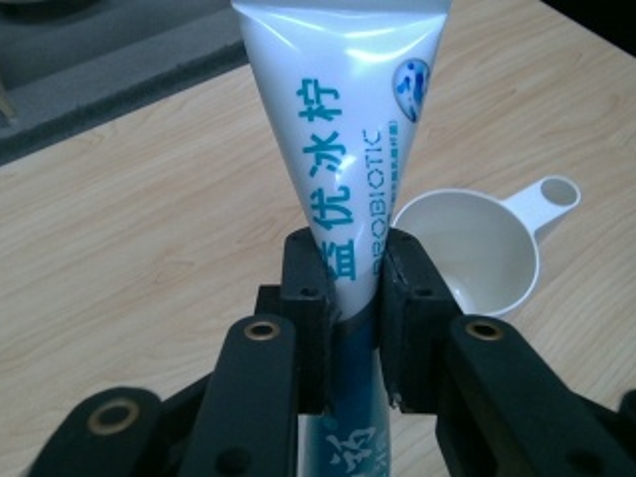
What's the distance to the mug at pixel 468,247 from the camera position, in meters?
Around 0.271 m

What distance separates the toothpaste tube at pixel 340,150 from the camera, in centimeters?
Around 8.1 cm

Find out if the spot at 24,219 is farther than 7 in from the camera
Yep

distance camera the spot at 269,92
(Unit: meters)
Around 0.079 m

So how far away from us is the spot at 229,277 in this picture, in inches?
Around 12.6 in

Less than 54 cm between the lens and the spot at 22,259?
Yep

